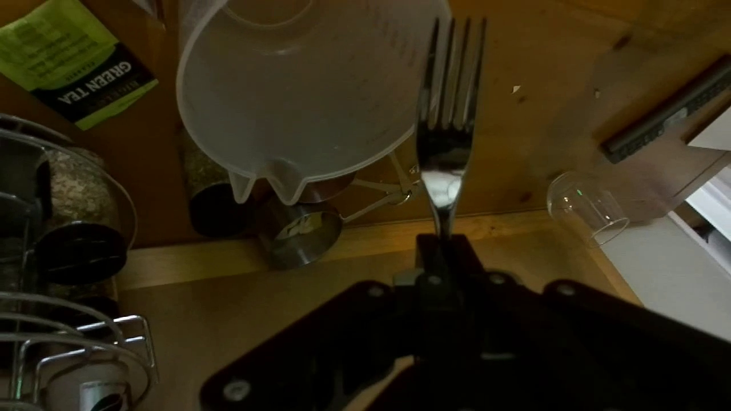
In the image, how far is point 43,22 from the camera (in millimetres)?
243

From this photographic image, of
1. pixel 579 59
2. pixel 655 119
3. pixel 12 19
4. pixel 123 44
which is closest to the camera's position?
pixel 12 19

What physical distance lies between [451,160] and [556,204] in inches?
22.85

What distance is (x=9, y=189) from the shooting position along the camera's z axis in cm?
28.0

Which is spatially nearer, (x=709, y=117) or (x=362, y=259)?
(x=362, y=259)

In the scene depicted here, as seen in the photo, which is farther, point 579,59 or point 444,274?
point 579,59

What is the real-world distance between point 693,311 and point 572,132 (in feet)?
1.54

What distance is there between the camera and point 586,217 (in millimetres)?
631

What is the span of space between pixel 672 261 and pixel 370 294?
960 mm

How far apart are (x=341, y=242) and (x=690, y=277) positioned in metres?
0.74

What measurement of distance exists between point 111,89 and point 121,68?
0.058 ft

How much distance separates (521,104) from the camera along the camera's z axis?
478 millimetres

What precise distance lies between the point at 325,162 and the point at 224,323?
0.712 ft

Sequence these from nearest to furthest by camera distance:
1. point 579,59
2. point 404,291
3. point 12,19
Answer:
point 404,291 → point 12,19 → point 579,59

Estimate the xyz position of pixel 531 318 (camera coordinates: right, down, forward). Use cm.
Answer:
(3.9, 2.6, 10.0)

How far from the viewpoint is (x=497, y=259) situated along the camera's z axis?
0.61m

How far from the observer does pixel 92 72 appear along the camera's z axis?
0.903 ft

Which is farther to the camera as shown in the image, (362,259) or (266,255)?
(362,259)

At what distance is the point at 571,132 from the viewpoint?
56.7 centimetres

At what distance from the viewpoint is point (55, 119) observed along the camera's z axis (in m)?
0.29

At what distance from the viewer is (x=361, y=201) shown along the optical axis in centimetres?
48.7

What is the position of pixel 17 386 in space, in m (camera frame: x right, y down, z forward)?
(-0.200, 0.102, 0.239)

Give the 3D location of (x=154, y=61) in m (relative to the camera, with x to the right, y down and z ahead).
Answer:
(-0.147, -0.101, 0.287)
